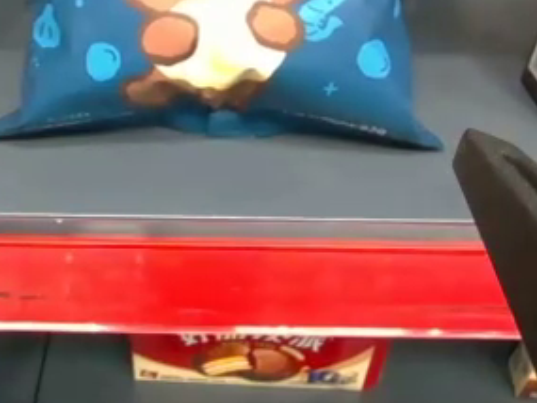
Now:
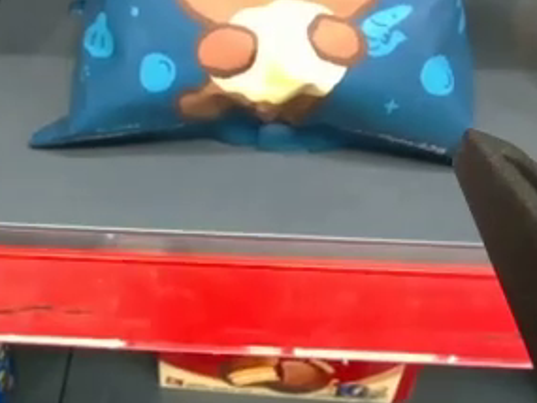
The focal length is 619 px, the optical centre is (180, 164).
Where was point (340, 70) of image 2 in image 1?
[279, 55]
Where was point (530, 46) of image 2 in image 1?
[475, 32]
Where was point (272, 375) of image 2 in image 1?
[244, 364]
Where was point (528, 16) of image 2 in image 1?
[474, 3]
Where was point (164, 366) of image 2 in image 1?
[138, 359]
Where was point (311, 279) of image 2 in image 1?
[257, 258]
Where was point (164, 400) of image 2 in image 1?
[138, 391]
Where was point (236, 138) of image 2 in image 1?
[187, 125]
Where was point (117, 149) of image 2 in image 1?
[70, 139]
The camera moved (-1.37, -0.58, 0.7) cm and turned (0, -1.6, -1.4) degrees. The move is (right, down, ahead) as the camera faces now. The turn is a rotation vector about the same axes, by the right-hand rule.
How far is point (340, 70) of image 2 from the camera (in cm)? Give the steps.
Match in image 1: (279, 55)
Lens distortion: small
Without the rotation = (279, 55) rotated by (0, 1.6, 1.4) degrees = (299, 57)
Parallax in x = 299 - 340 = -41 px
Pixels from centre = 299 - 180 = 119 px
Depth = (focal length · move right - pixels from centre · move ahead) / parallax = (619 · (-1.37) - 119 · 0.7) / (-41) = (-848.03 - 83.3) / (-41) = -931.33 / (-41) = 22.7 cm
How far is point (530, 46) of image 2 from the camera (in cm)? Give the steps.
Match in image 1: (475, 32)
Lens distortion: small
Without the rotation = (475, 32) rotated by (0, 1.6, 1.4) degrees = (500, 38)
Parallax in x = 500 - 530 = -30 px
Pixels from centre = 500 - 180 = 320 px
Depth = (focal length · move right - pixels from centre · move ahead) / parallax = (619 · (-1.37) - 320 · 0.7) / (-30) = (-848.03 - 224) / (-30) = -1072.03 / (-30) = 35.7 cm
